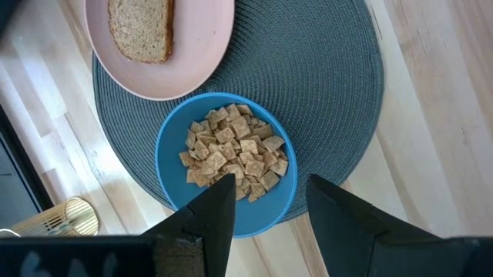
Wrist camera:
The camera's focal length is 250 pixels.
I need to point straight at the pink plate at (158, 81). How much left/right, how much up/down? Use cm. left 12.4 / up 1.9
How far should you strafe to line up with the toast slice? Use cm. left 13.6
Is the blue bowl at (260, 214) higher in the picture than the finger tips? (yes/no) No
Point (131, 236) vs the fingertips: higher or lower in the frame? Lower
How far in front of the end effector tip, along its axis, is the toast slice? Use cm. 22.2
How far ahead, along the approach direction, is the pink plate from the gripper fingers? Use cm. 22.0
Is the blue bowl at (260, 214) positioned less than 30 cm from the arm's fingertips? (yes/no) Yes
